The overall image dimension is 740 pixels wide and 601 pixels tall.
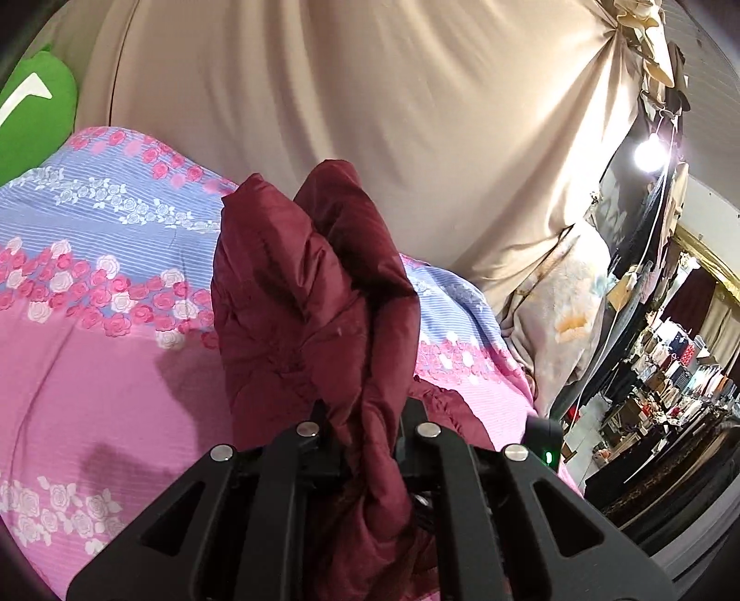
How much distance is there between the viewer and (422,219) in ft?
2.262

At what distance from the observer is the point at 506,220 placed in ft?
2.408

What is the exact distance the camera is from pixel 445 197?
0.650m

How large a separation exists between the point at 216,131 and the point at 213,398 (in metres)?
0.459

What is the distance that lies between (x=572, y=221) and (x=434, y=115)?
2.117 ft

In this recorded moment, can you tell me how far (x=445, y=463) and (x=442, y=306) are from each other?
66.5 cm

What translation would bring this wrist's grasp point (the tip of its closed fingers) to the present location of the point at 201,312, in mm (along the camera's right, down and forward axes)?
(-224, -19, 203)

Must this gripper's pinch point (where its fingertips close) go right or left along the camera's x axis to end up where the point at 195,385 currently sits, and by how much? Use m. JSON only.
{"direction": "left", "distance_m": 0.179}

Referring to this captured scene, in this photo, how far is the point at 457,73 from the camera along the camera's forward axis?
406mm

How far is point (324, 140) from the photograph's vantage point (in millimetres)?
476

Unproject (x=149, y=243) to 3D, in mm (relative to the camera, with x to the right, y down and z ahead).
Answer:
(-337, -86, 333)

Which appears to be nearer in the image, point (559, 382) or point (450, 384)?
point (450, 384)

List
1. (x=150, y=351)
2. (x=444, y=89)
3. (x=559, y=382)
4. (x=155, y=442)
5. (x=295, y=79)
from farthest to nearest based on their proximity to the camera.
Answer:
1. (x=559, y=382)
2. (x=444, y=89)
3. (x=295, y=79)
4. (x=150, y=351)
5. (x=155, y=442)

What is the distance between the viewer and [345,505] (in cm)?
6.4

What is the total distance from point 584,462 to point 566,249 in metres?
3.068

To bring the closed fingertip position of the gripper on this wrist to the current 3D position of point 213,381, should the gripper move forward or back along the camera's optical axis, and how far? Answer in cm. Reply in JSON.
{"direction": "forward", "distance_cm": 13.0}

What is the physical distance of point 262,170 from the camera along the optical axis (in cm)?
49.2

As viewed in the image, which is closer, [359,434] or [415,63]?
[359,434]

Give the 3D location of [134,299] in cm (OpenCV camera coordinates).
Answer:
(-30.0, -0.1, 27.1)

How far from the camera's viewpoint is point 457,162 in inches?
22.69

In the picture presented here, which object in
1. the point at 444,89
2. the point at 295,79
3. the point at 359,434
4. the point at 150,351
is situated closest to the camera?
the point at 359,434

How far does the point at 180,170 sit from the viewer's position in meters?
0.421

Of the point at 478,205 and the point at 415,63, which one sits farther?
the point at 478,205

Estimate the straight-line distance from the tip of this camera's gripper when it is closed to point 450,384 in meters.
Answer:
0.466

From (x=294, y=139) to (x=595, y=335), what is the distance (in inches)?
39.64

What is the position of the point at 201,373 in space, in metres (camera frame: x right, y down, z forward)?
(-0.181, 0.079, 0.262)

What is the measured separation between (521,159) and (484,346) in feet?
1.723
